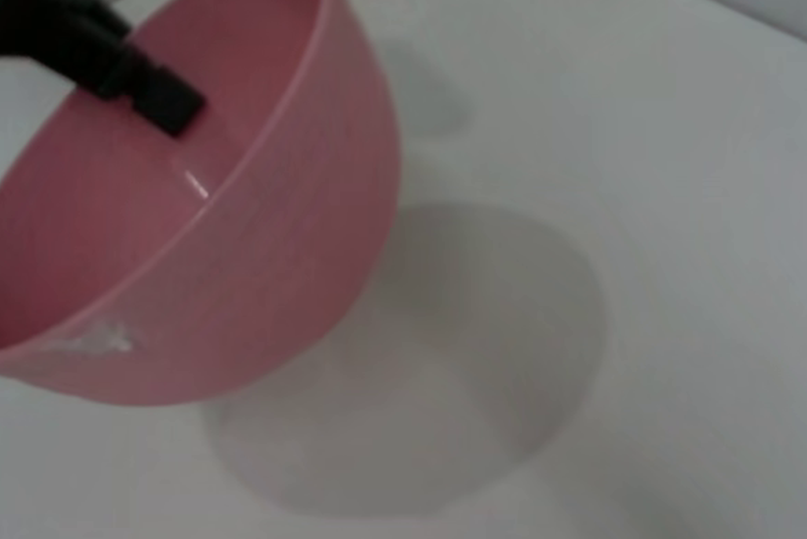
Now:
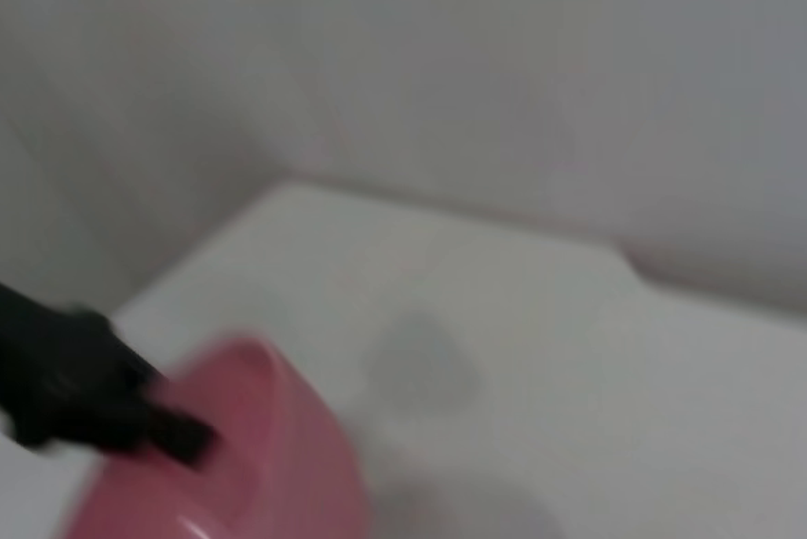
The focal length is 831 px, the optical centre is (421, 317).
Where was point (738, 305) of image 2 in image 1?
out of view
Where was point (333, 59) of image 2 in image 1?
out of view
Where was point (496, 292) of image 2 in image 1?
[645, 38]
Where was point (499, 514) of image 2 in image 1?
[606, 329]
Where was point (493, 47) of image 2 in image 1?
out of view
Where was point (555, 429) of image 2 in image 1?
[700, 238]
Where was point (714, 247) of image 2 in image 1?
out of view
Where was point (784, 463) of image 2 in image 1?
out of view
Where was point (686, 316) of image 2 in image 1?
out of view
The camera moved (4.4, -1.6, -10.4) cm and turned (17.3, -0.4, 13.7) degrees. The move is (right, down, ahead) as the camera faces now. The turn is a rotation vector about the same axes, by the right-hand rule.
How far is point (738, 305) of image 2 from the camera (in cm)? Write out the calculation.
In image 1: out of view, so can't triangulate
Depth by eye ≈ 45.4 cm
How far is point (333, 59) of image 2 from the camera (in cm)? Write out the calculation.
In image 1: out of view, so can't triangulate
Depth by eye ≈ 57.3 cm
